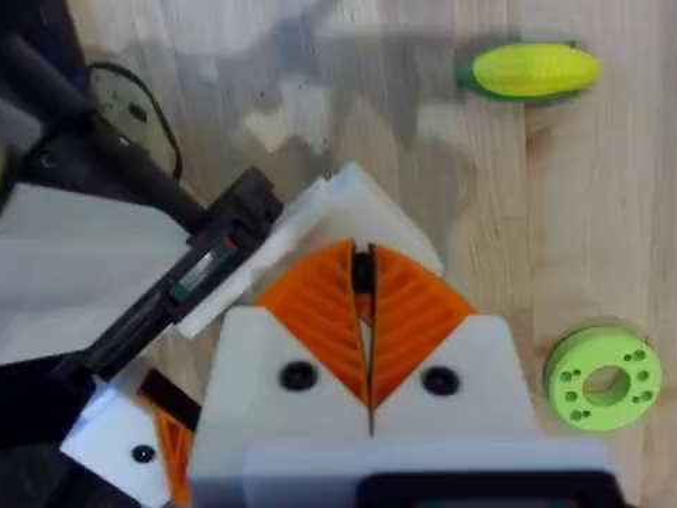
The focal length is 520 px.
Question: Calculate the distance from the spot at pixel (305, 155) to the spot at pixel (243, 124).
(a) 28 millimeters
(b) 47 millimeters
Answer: b

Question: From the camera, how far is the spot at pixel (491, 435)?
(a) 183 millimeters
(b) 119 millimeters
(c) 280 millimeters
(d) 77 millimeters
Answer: b

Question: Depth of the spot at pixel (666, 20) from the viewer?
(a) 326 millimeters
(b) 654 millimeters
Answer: a

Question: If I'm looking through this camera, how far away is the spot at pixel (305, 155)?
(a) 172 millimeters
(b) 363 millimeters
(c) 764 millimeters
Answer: b

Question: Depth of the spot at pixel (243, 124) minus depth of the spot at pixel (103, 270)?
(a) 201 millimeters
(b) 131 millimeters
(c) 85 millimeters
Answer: a

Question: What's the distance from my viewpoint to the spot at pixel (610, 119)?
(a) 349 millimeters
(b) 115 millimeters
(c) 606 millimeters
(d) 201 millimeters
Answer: a

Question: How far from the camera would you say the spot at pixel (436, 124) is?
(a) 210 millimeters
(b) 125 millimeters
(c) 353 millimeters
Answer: c

